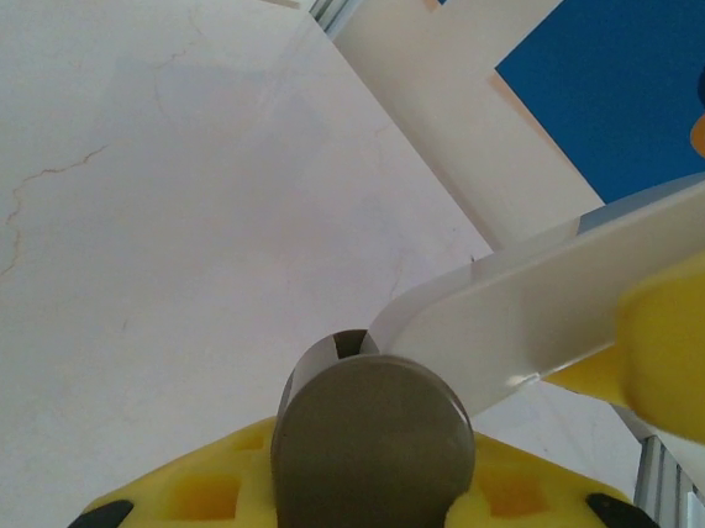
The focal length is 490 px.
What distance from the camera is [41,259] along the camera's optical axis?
9.94 inches

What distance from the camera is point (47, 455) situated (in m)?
0.21

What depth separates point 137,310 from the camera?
27.1cm

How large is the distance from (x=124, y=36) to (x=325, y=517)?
1.456 ft

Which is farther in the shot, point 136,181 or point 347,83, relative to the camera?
point 347,83

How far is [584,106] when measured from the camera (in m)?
0.58

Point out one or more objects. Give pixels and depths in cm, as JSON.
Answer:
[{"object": "stapler", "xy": [373, 433], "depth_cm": 6.1}]

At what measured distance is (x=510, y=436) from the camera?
420 millimetres

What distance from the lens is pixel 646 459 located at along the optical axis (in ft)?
1.83

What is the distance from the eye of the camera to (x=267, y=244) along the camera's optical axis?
36.6 centimetres

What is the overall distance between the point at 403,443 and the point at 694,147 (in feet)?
2.00

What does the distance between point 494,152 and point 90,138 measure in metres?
0.49

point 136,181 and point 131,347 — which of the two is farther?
point 136,181

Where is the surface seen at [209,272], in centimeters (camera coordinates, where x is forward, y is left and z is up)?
(31.7, 9.4, -0.5)

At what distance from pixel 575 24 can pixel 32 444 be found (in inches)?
25.26

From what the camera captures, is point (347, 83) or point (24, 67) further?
point (347, 83)

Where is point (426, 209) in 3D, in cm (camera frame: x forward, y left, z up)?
(56.4, -8.6, 6.4)

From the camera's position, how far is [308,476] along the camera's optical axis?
0.197ft
